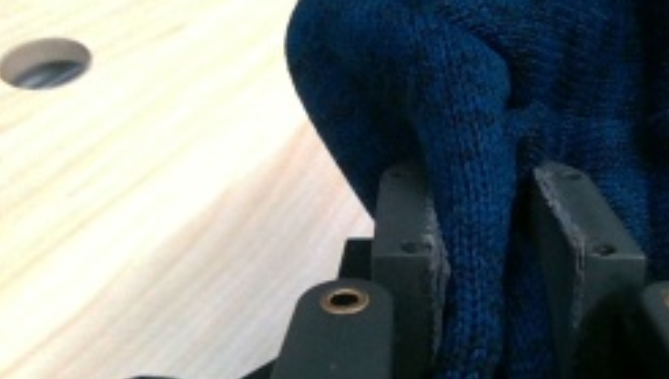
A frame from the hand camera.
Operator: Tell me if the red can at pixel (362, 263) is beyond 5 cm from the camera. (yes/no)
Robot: I don't see a red can.
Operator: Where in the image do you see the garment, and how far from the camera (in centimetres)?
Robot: (533, 61), 10 cm
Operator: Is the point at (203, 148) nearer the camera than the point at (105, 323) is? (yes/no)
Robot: No
